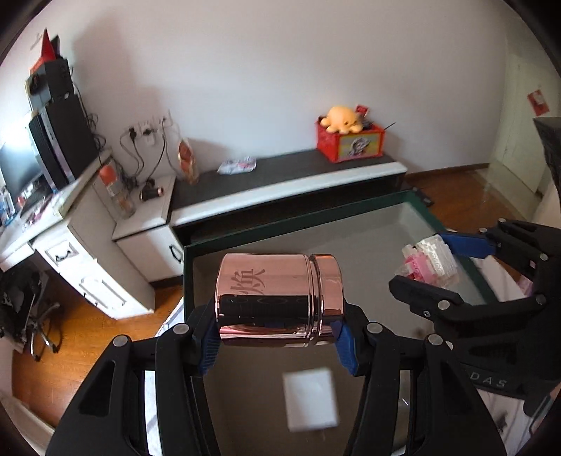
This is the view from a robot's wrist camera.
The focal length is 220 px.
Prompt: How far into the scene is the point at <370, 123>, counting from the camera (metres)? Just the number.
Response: 1.027

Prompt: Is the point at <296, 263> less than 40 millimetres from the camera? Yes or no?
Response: No.

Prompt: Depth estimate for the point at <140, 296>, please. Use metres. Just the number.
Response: 0.899

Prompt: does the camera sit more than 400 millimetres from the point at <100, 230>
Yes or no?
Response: Yes.

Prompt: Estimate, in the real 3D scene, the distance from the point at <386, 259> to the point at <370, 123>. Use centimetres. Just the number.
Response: 109.2

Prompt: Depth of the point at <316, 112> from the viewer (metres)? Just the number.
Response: 1.033

